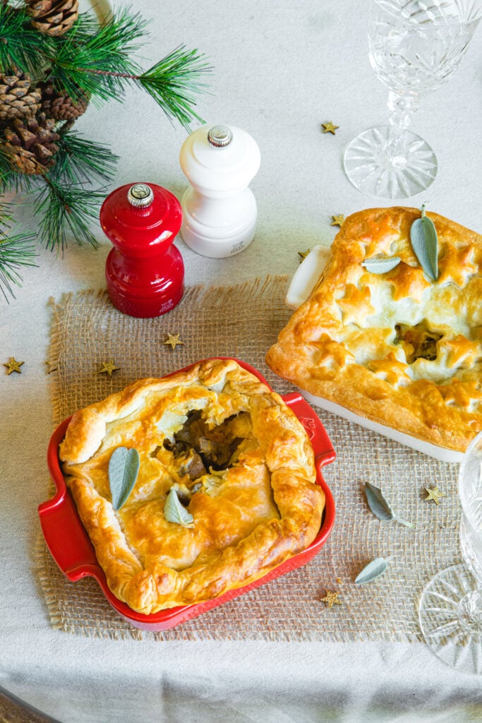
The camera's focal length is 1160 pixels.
### What is the longest measurement of the red pepper mill @ (143, 249), in centimeters? No need to be exact.
9

### Tell me how far it is between the golden puff pastry crust @ (209, 479) and the white pepper mill @ (218, 190). (in centimeters) No need to be exact.
21

### What's the golden puff pastry crust @ (209, 479)'s width, in centimeters? No need to be exact.
15

### The red square baking dish @ (84, 552) and the white ceramic baking dish @ (293, 302): distance, in centimeters? No need to be exact.
22

